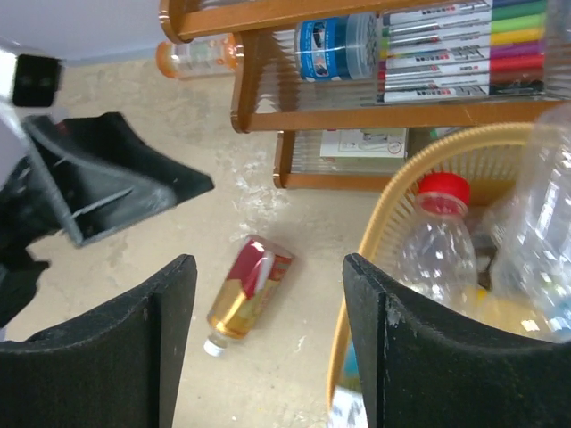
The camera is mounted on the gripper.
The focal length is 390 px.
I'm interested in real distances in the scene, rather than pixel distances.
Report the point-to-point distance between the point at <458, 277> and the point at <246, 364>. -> about 44.5 centimetres
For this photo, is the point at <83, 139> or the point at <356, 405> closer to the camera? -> the point at <356, 405>
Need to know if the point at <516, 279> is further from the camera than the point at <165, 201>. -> no
